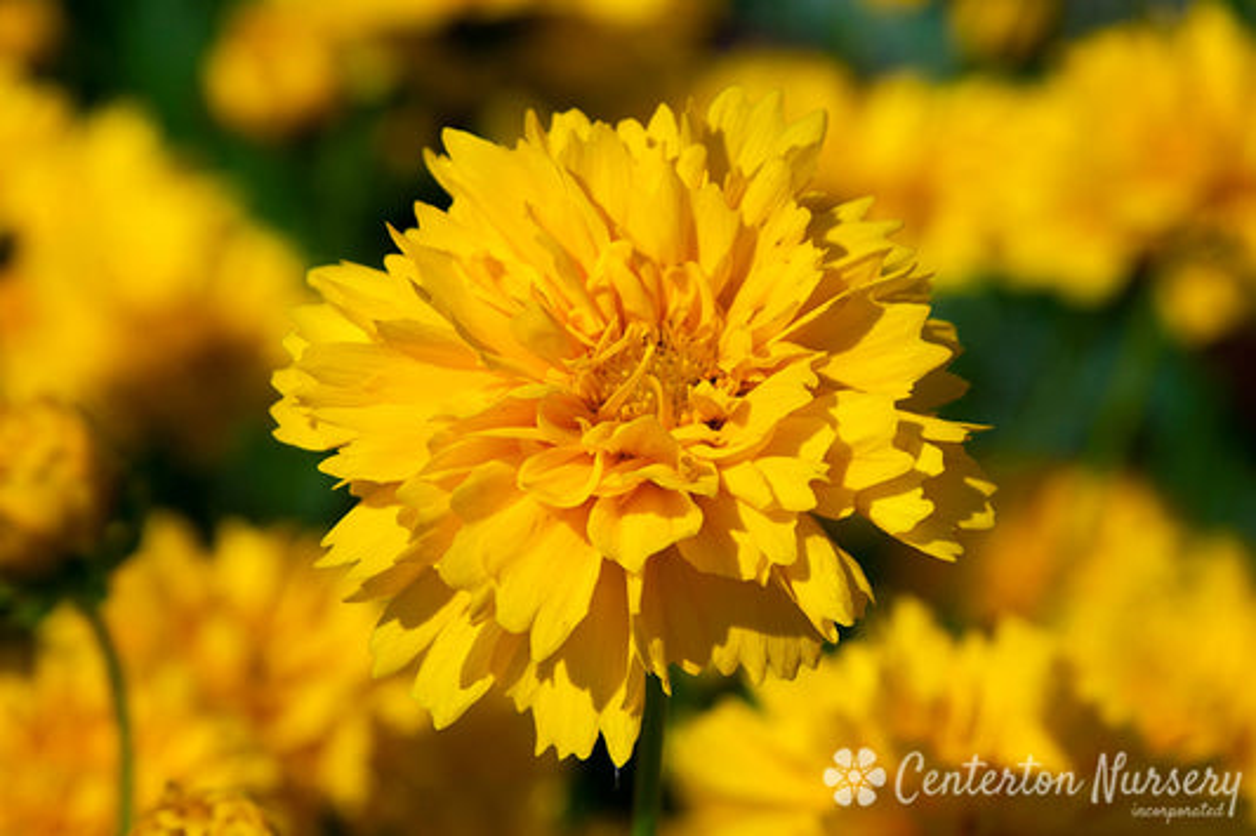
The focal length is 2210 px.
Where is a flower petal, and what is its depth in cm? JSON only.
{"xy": [642, 523], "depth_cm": 15.8}
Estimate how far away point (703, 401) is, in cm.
16.7
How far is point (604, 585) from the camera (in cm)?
16.1
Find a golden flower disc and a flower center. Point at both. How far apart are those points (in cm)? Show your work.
Golden flower disc: at (628, 415), depth ≈ 17.1 cm
Flower center: at (642, 375), depth ≈ 16.6 cm
Gap across the image ≈ 0.3 cm
Depth gap = 17.1 - 16.6 = 0.5 cm
Total distance = sqrt(gap across the image^2 + depth gap^2) = sqrt(0.3^2 + 0.5^2) = 0.6 cm
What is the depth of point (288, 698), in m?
0.222
